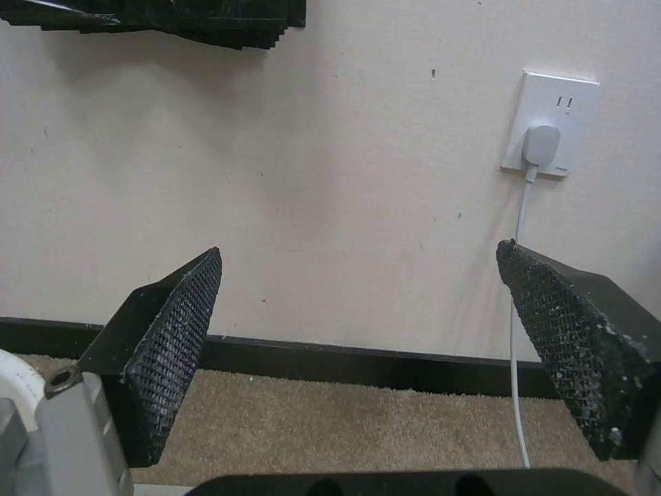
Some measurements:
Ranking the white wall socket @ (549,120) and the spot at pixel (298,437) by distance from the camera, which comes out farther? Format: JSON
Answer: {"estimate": "spot at pixel (298,437)"}
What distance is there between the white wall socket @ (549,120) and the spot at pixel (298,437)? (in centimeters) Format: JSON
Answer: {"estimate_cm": 44.7}
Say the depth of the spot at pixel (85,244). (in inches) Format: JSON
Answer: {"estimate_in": 19.0}
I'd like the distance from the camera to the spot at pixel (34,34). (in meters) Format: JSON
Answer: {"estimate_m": 0.379}
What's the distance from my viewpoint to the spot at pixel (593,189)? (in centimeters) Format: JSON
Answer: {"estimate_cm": 42.2}
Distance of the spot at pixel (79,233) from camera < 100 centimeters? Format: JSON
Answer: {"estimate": true}
